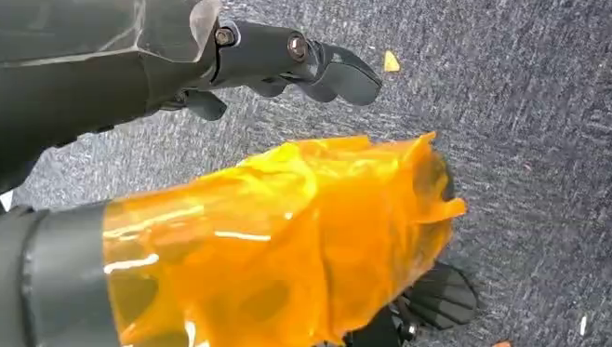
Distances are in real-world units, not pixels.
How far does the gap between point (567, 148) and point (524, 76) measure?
0.411ft

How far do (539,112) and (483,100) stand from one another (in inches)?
3.18

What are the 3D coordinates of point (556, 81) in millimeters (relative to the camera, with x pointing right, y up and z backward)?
(369, 136, -638)

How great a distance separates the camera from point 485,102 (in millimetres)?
677

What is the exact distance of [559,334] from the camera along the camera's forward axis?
637mm

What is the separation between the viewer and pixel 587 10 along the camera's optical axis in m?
0.623

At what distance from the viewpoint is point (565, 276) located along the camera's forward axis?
0.636 metres

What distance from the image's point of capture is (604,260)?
61.6cm

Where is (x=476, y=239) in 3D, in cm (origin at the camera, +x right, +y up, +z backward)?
(27.8, -11.0, -68.5)

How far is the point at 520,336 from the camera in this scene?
0.658 metres

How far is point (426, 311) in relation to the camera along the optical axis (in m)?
0.733

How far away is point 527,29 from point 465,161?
21.6 centimetres

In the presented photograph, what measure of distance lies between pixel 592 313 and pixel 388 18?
0.571 meters

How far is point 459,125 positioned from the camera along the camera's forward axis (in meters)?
0.694

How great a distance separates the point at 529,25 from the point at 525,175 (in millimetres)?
227

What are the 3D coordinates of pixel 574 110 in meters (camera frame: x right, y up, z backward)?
(0.389, 0.091, -0.628)

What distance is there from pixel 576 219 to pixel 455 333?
26.0cm

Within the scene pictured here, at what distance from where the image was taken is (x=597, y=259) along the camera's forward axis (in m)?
0.619
